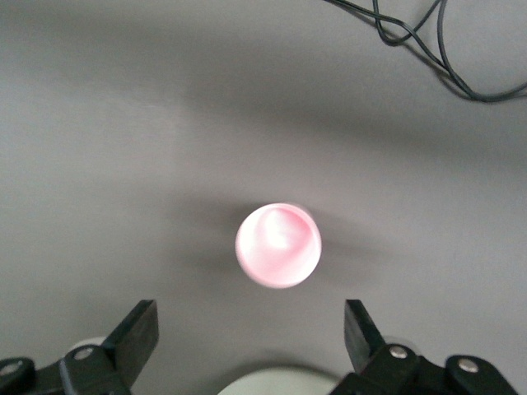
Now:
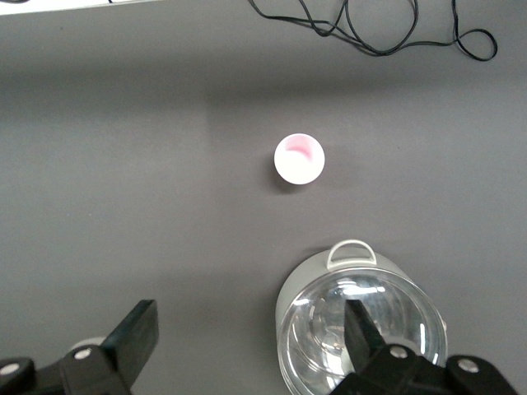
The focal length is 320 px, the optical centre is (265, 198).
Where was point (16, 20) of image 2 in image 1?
out of view
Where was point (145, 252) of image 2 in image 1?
[64, 276]
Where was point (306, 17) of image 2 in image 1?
[371, 8]
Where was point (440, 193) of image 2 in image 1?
[496, 344]
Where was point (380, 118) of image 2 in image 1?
[439, 201]
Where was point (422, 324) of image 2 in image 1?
out of view
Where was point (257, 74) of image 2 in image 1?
[268, 79]
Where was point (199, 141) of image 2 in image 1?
[163, 154]
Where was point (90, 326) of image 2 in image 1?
out of view
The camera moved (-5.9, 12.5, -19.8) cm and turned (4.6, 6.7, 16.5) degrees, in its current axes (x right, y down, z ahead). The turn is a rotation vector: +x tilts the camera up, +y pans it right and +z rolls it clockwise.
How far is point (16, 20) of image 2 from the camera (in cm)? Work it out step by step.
In image 1: out of view, so can't triangulate
Depth by eye ≈ 57.8 cm
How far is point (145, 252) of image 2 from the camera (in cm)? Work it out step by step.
In image 1: (64, 276)
Lens distortion: small
Without the rotation = (64, 276) rotated by (-4.6, -6.7, -16.5) degrees = (39, 378)
Parallax in y = 378 - 252 = 126 px
Pixels from centre = 378 - 198 = 180 px
Depth = (focal length · move down - pixels from centre · move ahead) / parallax = (320 · 12.5 - 180 · (-19.8)) / 126 = (4000 - (-3564)) / 126 = 7564 / 126 = 60.0 cm
